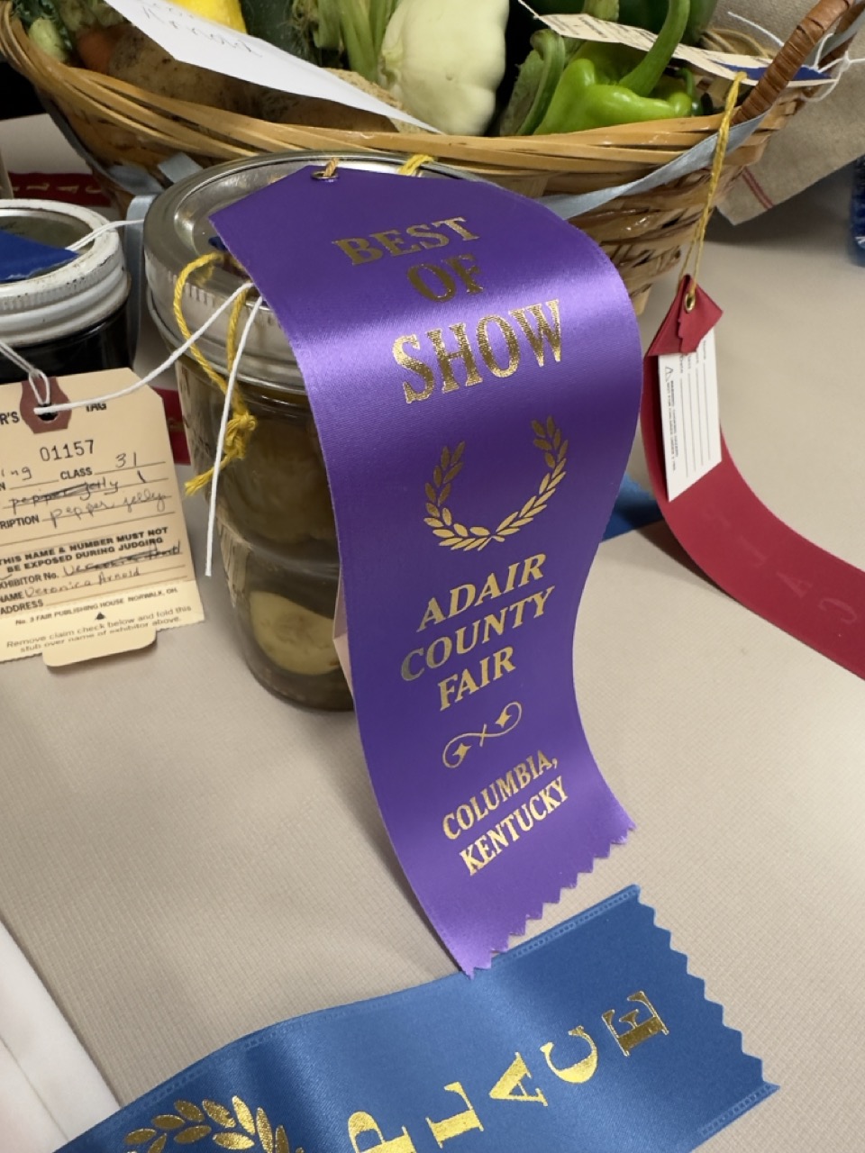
Query: Find which of the cardboard entry tag at (683, 50) and the glass mason jar at (278, 443) lies farther from the camera.
Result: Probably the cardboard entry tag.
Query: What is the true 3D distance from the metal jar lid at (218, 283) to the white string on tag at (223, 431)? No need to be exact.
Result: My estimate is 3 centimetres.
Query: Straight-line distance, the glass mason jar at (278, 443) to the cardboard entry tag at (683, 50)? No need to be exact.
Result: Looks like 18 centimetres.
Query: pixel (844, 616) or the purple ribbon at (461, 513) nearer to camera
Result: That's the purple ribbon at (461, 513).
Query: Find the distance between the metal jar lid at (218, 283) and the camera. No need to be exact.
Result: The depth is 26 centimetres.
Query: How far off is the white string on tag at (223, 431) from whoever took this picture? No need to be exact.
Result: It's about 26 centimetres away.
Query: Estimate the true distance between the purple ribbon at (461, 513) and pixel (842, 950). No need to be exact.
Result: ~13 centimetres
